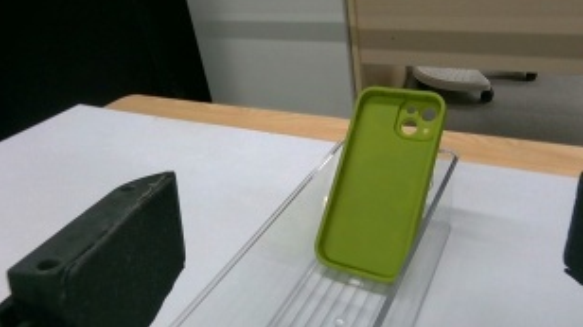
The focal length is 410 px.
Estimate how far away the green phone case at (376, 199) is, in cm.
33.0
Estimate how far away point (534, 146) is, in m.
0.480
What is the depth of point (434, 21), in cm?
140.9
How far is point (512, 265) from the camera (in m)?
0.308
